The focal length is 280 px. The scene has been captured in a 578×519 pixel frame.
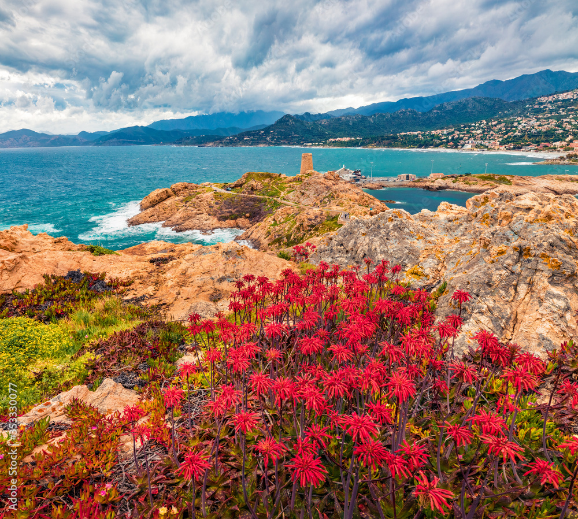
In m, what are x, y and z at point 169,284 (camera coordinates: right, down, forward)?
(-5.69, 1.20, 13.55)

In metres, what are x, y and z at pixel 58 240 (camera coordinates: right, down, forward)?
(-17.21, -1.40, 21.17)

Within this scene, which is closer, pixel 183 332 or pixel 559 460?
pixel 559 460

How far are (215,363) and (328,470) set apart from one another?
349cm

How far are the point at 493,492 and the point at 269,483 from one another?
2.98 meters

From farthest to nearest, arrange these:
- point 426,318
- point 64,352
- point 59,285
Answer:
point 59,285 → point 64,352 → point 426,318

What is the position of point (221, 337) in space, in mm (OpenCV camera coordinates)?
(-1268, 1464, 5352)

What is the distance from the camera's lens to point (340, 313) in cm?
722

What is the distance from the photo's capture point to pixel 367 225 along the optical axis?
15328mm

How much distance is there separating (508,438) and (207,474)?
14.3ft

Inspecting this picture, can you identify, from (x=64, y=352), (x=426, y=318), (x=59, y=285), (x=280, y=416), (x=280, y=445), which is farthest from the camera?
(x=59, y=285)

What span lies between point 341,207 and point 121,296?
45054 millimetres

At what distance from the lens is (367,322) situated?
186 inches

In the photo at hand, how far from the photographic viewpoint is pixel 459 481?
3984mm

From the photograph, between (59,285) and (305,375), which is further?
(59,285)

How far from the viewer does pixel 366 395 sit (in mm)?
5086

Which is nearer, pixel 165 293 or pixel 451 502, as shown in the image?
pixel 451 502

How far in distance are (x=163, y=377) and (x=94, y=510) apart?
3320 mm

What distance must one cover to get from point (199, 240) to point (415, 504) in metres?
60.0

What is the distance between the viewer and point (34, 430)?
16.6 ft

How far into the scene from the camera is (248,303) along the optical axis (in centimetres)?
672

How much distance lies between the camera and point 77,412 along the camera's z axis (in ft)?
18.4

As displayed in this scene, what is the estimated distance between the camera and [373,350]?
17.0 ft
